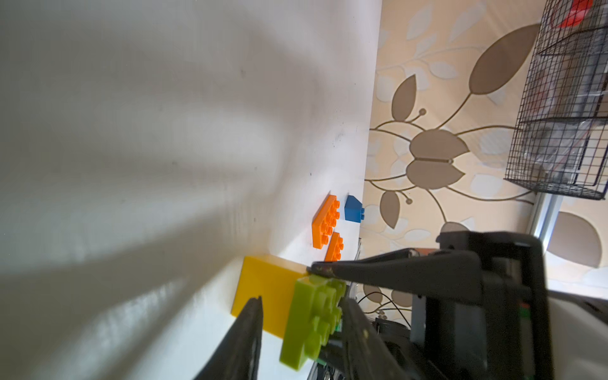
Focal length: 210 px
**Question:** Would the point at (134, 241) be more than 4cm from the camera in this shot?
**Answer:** yes

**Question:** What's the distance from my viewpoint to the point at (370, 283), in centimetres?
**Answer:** 11.9cm from the camera.

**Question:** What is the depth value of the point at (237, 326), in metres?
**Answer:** About 0.075m from the camera.

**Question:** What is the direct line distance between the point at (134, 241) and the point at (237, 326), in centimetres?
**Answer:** Best guess: 4.4cm.

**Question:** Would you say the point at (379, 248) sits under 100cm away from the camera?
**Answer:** yes

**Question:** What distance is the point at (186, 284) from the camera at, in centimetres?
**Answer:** It's roughly 9.1cm from the lens.

